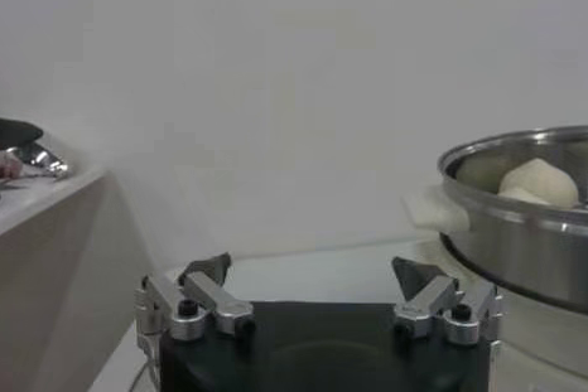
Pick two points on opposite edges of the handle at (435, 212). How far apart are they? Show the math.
Physical span ≈ 3.9 cm
Opposite edges: (413, 221), (457, 205)
Apparent span = √((457 - 413)² + (221 - 205)²) = 47 px
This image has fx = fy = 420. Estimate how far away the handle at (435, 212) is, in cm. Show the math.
Distance from the camera = focal length · physical span / apparent span = 420 · 3.9 / 47 = 34.9 cm
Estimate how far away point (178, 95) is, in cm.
70.0
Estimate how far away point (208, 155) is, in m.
0.723
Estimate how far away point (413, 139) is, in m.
0.705
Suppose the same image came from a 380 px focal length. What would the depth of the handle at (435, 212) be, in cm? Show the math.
Distance from the camera = focal length · physical span / apparent span = 380 · 3.9 / 47 = 31.5 cm
